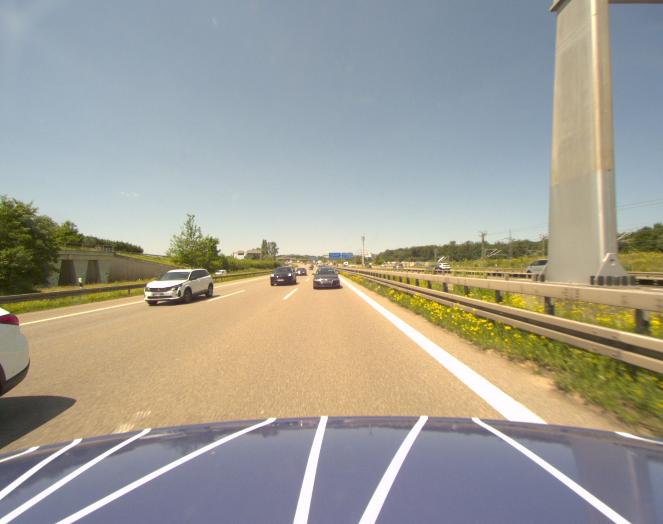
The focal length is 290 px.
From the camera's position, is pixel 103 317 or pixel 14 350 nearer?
pixel 14 350

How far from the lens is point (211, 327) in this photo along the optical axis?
8.26m

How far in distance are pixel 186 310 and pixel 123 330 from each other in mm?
3556

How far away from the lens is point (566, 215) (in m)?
5.87

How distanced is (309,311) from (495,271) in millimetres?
51551

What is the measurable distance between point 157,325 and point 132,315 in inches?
116

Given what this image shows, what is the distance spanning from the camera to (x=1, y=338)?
290 cm

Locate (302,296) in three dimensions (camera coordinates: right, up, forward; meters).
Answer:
(-1.72, -1.93, 16.36)

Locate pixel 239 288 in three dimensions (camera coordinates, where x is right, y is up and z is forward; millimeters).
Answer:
(-7678, -2214, 24035)

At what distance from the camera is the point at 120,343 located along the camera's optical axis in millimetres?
6781

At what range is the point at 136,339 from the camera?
720 cm

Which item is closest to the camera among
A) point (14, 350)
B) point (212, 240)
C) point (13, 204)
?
point (14, 350)

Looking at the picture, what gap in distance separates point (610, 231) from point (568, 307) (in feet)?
7.64

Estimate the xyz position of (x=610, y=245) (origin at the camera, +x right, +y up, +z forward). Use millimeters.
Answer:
(4700, 267, 5141)

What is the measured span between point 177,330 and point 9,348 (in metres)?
5.25

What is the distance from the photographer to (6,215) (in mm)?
20453

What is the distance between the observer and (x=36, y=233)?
21.7m

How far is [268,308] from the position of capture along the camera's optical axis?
1200cm

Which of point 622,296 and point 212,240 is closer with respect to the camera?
point 622,296

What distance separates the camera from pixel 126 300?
1698 cm

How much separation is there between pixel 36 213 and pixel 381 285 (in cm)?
2693

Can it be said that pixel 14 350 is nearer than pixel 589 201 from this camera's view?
Yes

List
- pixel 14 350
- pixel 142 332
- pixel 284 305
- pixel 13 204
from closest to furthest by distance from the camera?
pixel 14 350, pixel 142 332, pixel 284 305, pixel 13 204
